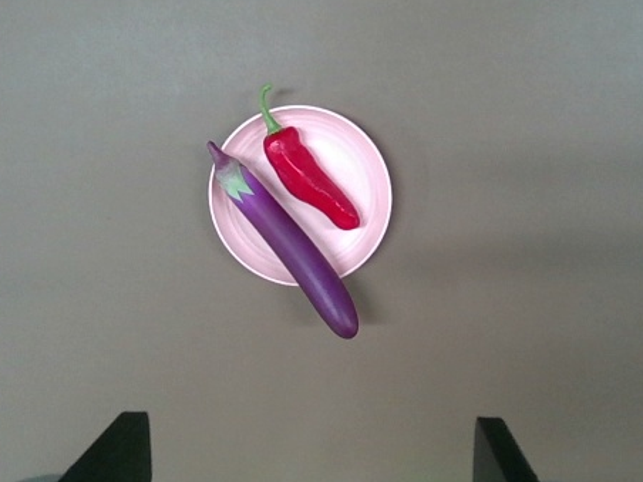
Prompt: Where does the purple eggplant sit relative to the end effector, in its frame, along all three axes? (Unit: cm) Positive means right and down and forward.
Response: (-4.4, -1.4, +41.8)

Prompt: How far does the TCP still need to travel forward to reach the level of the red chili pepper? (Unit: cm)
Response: 41.7

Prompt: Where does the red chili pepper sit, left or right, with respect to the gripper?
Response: left

